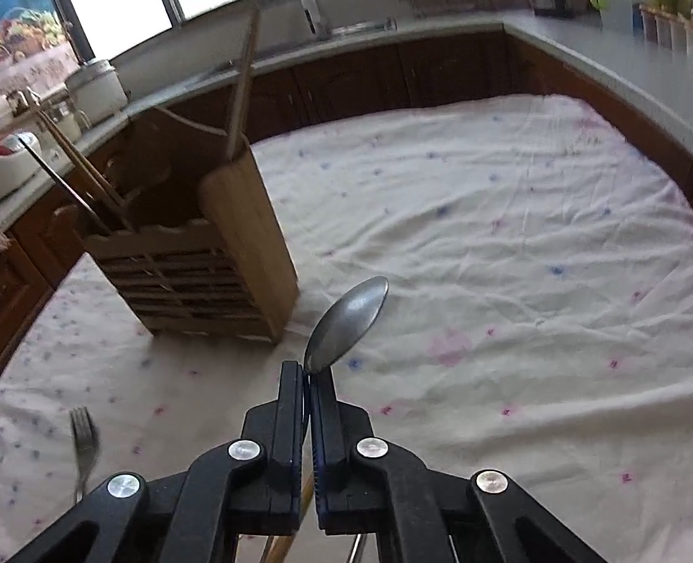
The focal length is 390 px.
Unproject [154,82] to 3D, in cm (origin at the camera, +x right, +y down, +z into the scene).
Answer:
(-101.4, -109.0, 172.8)

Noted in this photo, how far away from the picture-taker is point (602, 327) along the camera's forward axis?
227 millimetres

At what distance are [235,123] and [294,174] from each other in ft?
0.879

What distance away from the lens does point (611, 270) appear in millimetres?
257

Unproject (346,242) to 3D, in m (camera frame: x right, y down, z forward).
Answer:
(0.000, -0.036, 0.363)

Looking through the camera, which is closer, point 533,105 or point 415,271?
point 415,271

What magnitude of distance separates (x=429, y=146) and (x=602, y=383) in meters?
0.360

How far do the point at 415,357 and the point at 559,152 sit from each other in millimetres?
317

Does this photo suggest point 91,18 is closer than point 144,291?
No

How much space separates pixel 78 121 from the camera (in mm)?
1259

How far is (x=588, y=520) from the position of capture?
0.145 m

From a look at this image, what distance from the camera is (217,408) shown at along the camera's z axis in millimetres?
256

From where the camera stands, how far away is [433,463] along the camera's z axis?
7.77 inches

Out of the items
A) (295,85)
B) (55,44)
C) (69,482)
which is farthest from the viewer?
(55,44)

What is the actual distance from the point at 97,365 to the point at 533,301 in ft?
1.253

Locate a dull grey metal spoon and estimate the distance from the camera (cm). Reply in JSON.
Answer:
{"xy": [346, 322], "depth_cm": 11.2}

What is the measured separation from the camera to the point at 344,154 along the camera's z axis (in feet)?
1.651

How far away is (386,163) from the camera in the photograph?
1.518 feet

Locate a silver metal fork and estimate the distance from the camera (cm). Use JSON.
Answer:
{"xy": [83, 439], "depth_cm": 24.6}
